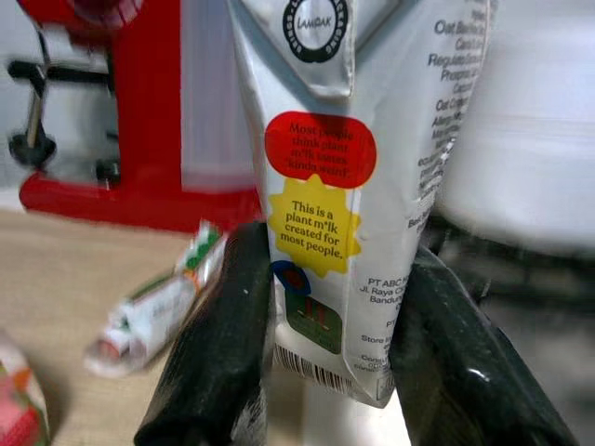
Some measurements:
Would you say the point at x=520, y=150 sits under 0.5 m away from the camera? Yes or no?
yes

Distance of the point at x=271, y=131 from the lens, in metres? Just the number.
0.06

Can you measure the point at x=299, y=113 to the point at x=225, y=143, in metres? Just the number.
0.31

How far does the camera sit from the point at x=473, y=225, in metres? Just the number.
0.34

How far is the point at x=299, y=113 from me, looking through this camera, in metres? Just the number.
0.06

